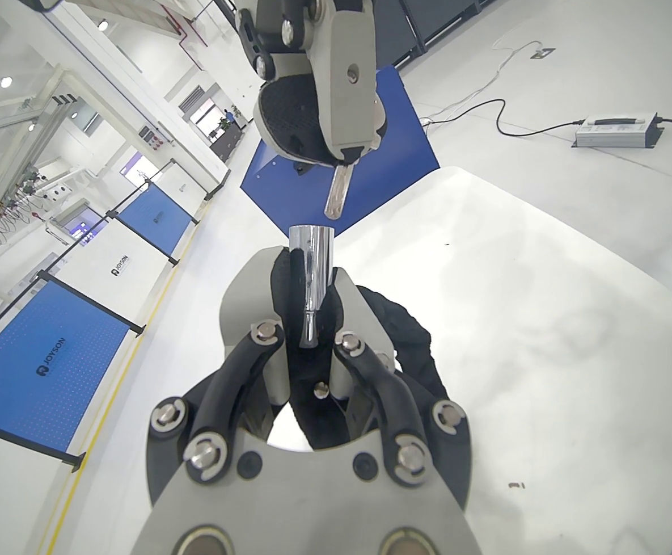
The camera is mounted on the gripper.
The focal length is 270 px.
Input: depth of the spot at 442,29
No need to be exact.
Output: 3.3 meters
Input: how much further is the spot at 97,537 than the spot at 317,457 from the cam
No need to be exact.
Output: 1.2 meters
Input: Less than 6.5 meters from the camera: is that where the spot at 172,276 is?
Output: yep
Input: Distance of the spot at 468,76 from the lens? No need to be exact.
Output: 2.2 meters
Input: Is the spot at 534,280 farther from the camera than the spot at 189,328?
Output: nope
Input: For the log: distance between the spot at 317,457 and the spot at 442,29? No need to be exact.
Output: 4.7 meters
Input: Please compute the straight-line distance between the spot at 97,537 and the spot at 468,76. No need to be exact.
Output: 4.1 meters
Input: What is the Euclidean distance between the spot at 172,276 and the spot at 189,328? No need to be exact.
Output: 2.0 meters
